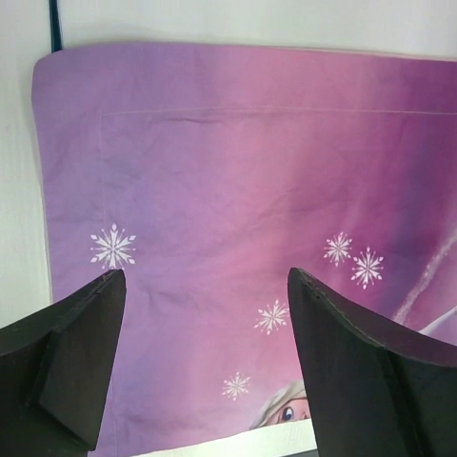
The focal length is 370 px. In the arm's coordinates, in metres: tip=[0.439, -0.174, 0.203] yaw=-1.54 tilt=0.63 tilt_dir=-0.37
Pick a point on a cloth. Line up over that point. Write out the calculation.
Cloth: pixel (209, 168)
Spot straight below the gripper: (148, 192)
Offset right in the image ≈ 0.054 m
Offset up in the image ≈ 0.017 m
Image right, in the arm's axes = (cos(yaw), sin(yaw)) = (cos(-1.54), sin(-1.54)) = (0.031, -1.000)
Image up, in the arm's axes = (-sin(yaw), cos(yaw)) = (1.000, 0.031)
Move = offset right × image right + offset up × image up = 0.054 × (0.031, -1.000) + 0.017 × (1.000, 0.031) = (0.019, -0.053) m
Target = tip + move = (0.439, -0.174) + (0.019, -0.053) = (0.458, -0.227) m
Length of the move = √(0.019² + (-0.053)²) = 0.056 m
Lined up before moving (within 0.02 m)? 0.056 ≥ 0.02, so no
